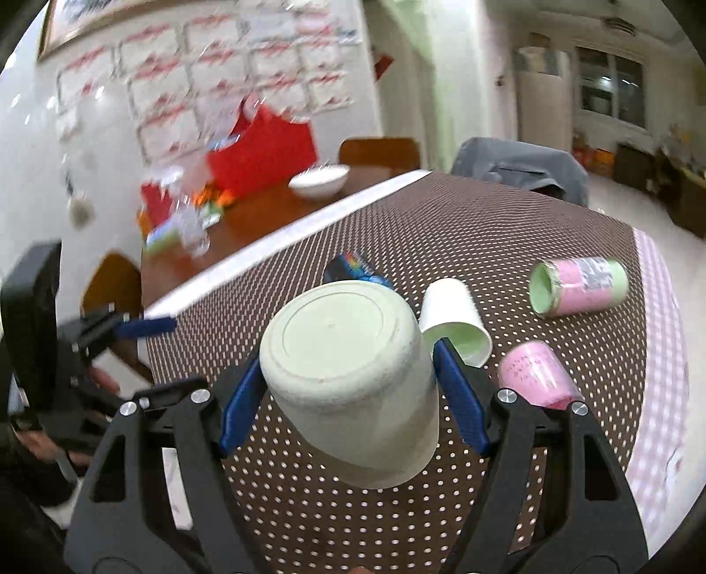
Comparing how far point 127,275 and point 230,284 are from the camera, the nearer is point 230,284.
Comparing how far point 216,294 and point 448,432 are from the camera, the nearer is point 448,432.
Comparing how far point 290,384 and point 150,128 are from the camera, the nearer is point 290,384.
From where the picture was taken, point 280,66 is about 95.9 cm away.
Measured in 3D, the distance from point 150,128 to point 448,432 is 119.1 cm.
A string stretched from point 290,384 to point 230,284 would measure 40.7 cm.
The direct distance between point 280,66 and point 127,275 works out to 108.1 cm.
